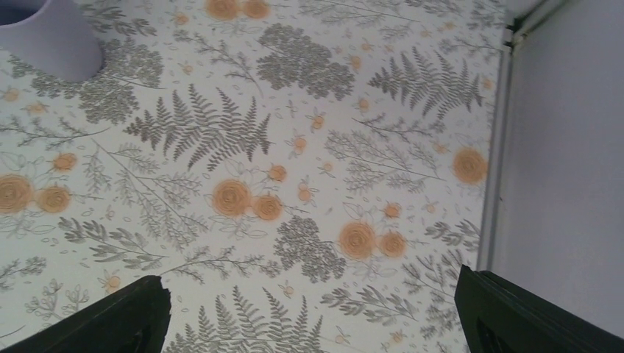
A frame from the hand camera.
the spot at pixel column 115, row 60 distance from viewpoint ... 35.5cm
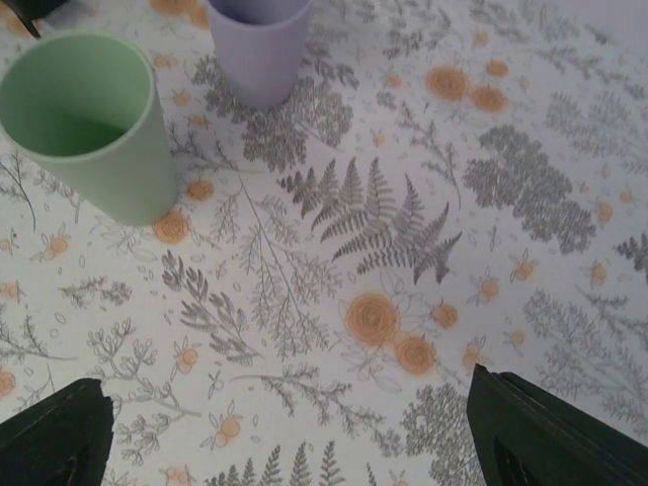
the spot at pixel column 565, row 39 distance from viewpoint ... 45.5cm
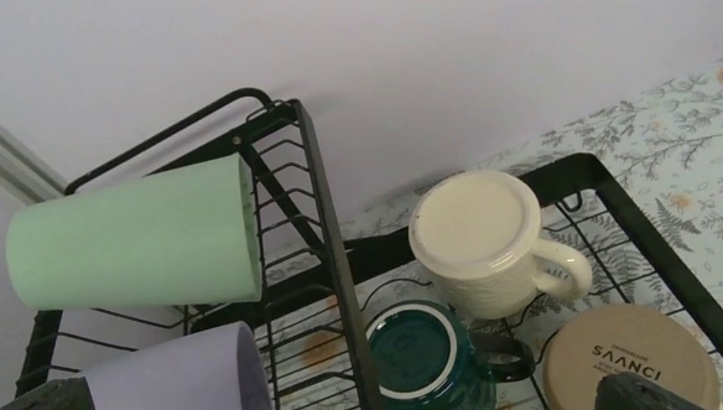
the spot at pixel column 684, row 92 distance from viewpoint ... 55.5cm
